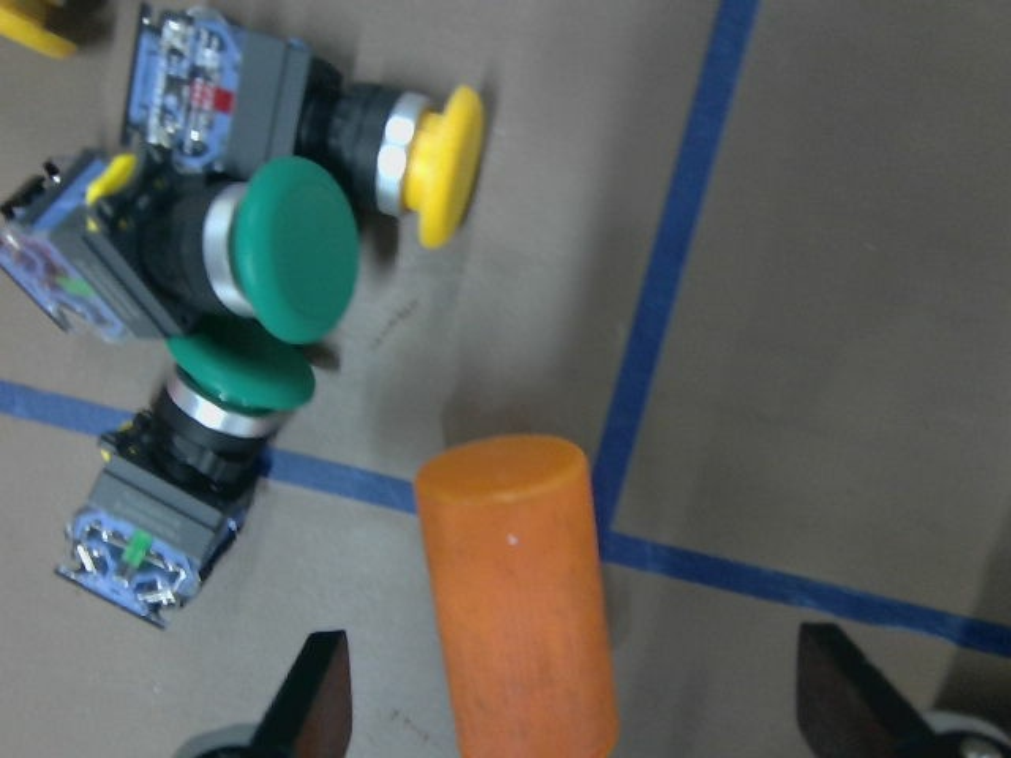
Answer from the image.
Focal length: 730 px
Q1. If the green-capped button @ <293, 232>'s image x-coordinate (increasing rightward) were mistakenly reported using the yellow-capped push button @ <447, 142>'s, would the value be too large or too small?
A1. Too large

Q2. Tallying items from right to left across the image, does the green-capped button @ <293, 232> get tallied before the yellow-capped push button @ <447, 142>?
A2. No

